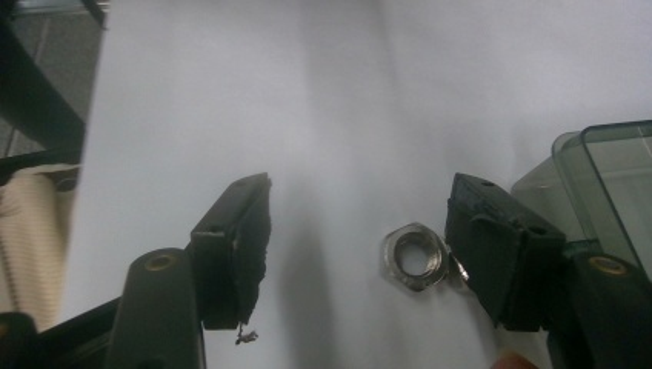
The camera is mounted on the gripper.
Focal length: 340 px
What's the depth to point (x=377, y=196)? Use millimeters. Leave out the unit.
130

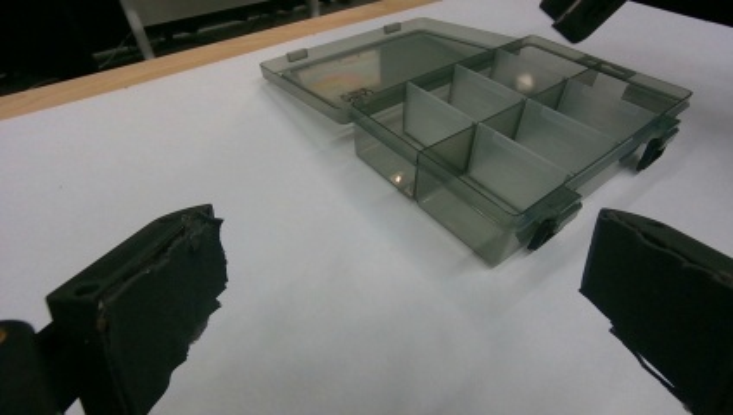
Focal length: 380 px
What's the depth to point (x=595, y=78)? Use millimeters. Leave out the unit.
294

